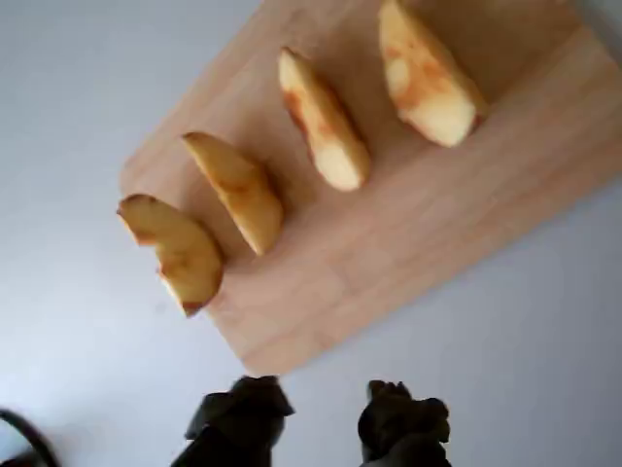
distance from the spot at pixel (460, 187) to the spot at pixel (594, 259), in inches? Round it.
3
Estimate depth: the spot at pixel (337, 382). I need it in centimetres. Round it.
22
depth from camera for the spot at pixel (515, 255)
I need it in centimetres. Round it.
17
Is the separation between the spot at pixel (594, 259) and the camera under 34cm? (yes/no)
yes
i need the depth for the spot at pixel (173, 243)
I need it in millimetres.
208
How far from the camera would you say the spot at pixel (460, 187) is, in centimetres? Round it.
17
